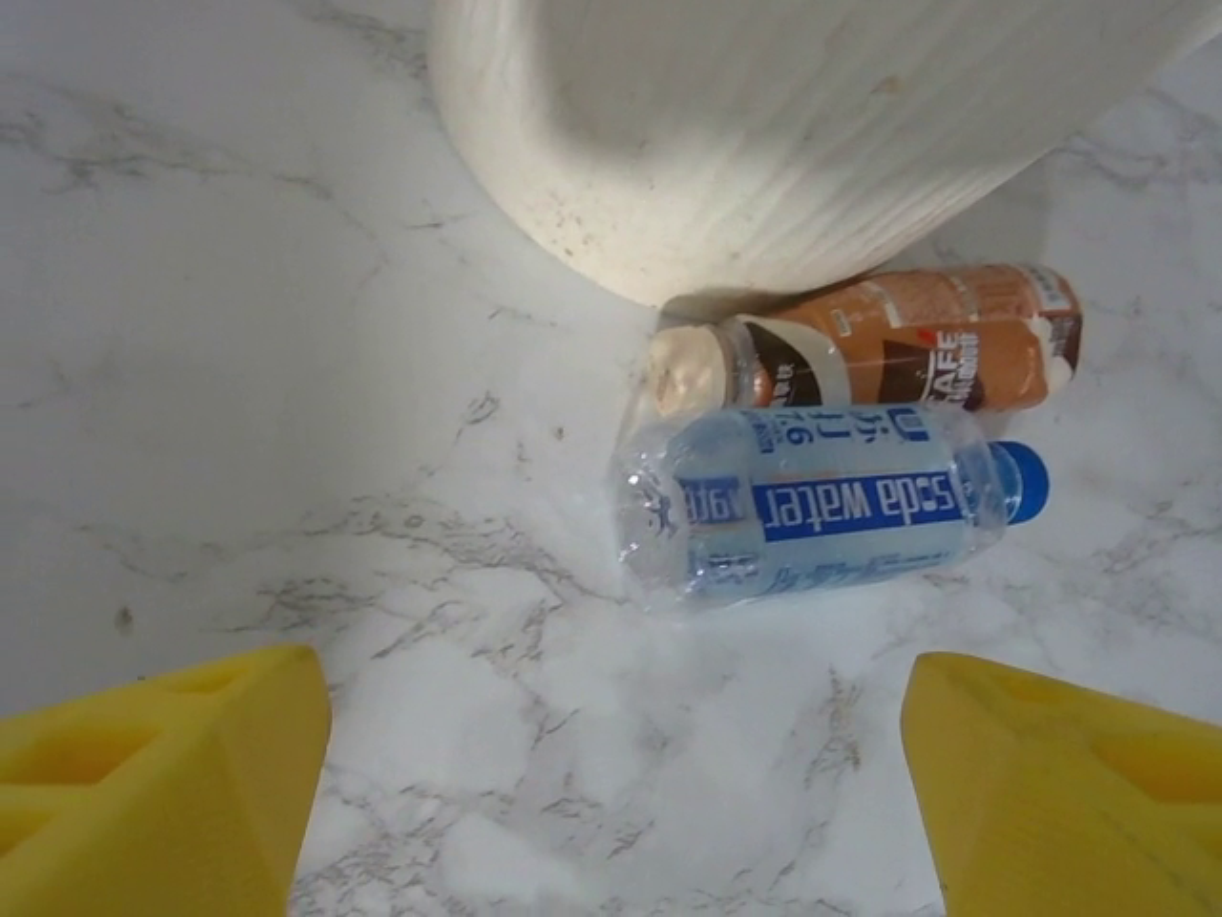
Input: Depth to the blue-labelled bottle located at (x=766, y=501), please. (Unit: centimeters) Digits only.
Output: 21
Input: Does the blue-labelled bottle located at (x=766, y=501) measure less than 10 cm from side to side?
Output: yes
